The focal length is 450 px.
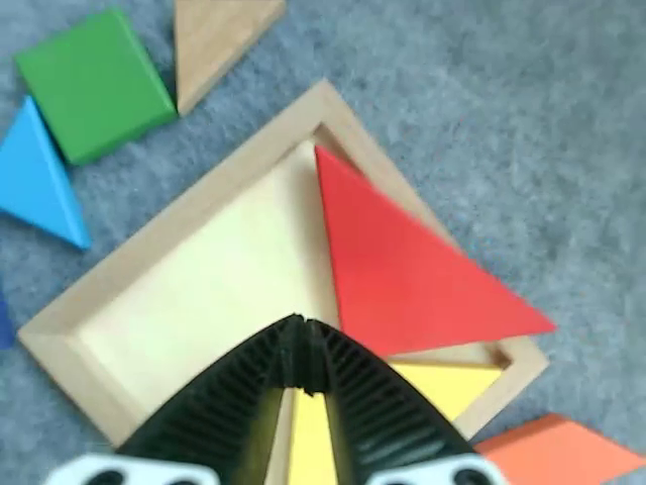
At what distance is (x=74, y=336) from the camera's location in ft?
0.463

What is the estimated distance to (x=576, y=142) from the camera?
16.3 centimetres

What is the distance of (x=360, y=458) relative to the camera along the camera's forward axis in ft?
0.259

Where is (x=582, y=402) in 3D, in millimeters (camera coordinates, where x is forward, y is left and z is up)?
(164, -89, -57)

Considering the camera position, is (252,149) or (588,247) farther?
(588,247)

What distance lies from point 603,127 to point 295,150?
4.38 inches

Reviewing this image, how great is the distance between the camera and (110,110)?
138 mm

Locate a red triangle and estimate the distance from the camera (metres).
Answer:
[404,264], 0.142 metres

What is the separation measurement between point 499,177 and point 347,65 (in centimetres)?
6.5

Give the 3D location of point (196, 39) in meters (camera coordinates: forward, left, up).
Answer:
(0.140, 0.042, 0.062)

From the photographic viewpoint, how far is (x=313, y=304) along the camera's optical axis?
15.2cm

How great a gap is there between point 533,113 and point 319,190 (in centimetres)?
8.1

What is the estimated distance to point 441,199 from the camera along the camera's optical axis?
0.519ft

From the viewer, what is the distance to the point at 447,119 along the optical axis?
158 millimetres

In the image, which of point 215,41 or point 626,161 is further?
point 626,161

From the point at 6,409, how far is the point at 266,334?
97 mm

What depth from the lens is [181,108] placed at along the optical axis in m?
0.140
